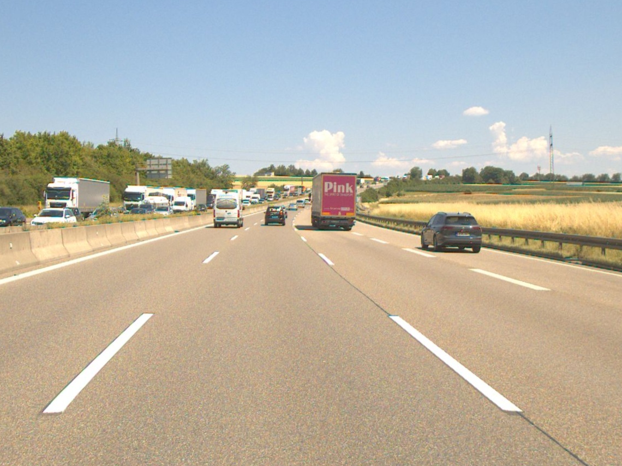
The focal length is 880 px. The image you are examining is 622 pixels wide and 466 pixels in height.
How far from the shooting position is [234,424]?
6.25 m

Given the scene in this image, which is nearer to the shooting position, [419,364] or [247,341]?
[419,364]

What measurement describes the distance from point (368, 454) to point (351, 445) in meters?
0.13

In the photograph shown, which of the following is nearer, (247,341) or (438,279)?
(247,341)

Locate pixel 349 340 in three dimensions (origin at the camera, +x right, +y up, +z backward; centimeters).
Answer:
(44, -119, -1030)

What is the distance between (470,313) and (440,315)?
0.63 metres

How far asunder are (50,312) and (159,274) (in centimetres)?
671

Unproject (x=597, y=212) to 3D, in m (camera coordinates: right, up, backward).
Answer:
(12.57, 0.88, -39.31)

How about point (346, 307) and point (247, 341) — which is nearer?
point (247, 341)

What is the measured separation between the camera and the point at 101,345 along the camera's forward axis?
964 centimetres

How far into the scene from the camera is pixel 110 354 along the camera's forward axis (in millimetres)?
9072

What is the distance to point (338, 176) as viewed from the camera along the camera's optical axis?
6225 cm

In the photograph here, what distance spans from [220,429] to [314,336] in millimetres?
4462

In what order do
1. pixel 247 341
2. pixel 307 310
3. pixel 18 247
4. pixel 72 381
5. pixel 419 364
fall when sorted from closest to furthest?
1. pixel 72 381
2. pixel 419 364
3. pixel 247 341
4. pixel 307 310
5. pixel 18 247

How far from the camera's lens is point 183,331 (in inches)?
427

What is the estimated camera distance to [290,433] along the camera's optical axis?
6135mm

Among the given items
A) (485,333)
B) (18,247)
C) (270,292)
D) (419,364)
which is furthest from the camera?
(18,247)

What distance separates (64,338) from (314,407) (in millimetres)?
4424

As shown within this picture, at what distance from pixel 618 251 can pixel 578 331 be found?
1602 cm

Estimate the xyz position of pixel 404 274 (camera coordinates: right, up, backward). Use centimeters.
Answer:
(215, -93, -2062)

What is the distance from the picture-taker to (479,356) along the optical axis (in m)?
9.44

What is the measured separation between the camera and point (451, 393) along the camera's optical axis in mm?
7507

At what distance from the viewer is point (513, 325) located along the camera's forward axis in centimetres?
1209
